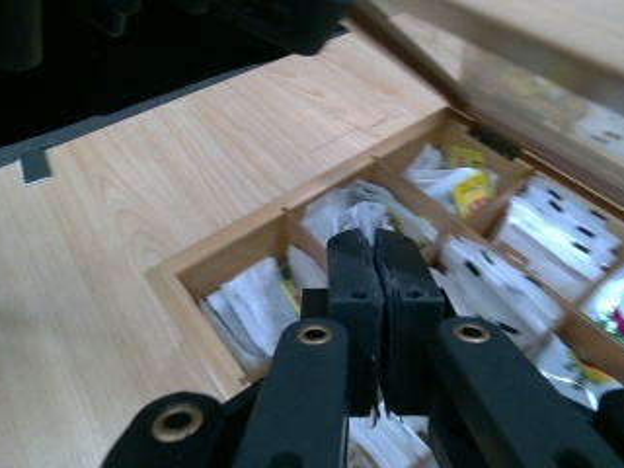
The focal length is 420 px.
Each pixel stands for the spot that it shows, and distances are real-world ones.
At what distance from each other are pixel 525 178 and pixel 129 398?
0.883 feet

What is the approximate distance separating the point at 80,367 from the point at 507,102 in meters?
0.300

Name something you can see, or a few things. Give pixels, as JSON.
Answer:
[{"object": "crumpled white tea bag", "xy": [361, 211]}]

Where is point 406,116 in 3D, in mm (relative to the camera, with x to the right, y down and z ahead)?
(93, -115, 408)

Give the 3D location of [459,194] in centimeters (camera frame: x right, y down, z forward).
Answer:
(9.3, -2.5, 26.3)

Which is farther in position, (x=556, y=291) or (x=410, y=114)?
(x=410, y=114)

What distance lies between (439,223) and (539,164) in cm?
7.9

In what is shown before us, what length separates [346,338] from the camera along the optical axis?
70 mm

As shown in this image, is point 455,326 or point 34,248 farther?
point 34,248

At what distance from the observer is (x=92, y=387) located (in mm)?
257

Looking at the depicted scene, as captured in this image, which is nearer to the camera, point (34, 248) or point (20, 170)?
point (34, 248)

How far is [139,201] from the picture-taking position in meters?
0.351

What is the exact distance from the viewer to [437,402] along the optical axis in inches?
2.90

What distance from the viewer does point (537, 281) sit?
200mm

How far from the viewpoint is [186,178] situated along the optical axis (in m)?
0.366

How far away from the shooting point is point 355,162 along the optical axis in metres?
0.258

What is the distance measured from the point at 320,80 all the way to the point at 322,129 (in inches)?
3.29

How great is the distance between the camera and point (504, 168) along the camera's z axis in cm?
26.4
